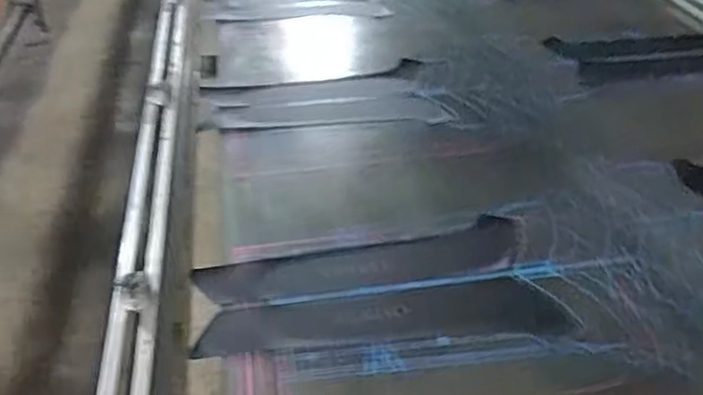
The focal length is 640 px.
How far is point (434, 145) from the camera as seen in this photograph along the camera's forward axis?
1.099 m

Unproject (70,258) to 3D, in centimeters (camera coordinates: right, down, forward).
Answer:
(-85.8, 18.7, 196.4)

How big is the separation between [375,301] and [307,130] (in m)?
0.438

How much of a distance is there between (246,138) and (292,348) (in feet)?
1.582

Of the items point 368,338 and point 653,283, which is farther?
point 653,283

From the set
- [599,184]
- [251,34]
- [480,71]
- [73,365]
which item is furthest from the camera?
[73,365]

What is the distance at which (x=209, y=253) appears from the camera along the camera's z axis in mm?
863

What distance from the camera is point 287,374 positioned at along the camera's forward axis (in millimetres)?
720

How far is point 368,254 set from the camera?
2.887 ft

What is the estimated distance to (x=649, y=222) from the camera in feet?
3.047

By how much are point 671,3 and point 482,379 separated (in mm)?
1512

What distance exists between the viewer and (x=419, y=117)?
1.158 metres

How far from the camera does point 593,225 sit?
0.917 metres

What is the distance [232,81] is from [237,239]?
0.513m

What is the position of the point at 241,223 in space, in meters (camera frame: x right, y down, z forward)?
(-0.156, 0.038, 0.917)

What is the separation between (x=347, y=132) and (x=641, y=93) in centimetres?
58.2

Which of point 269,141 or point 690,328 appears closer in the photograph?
point 690,328

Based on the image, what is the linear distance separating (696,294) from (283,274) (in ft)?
1.731

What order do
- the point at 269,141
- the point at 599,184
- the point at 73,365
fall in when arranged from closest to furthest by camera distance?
the point at 599,184 < the point at 269,141 < the point at 73,365

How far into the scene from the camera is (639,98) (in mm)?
1219

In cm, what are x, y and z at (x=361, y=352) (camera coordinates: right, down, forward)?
(1.2, 17.8, 73.9)

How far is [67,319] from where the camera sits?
1.801 m

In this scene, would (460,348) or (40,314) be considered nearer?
(460,348)
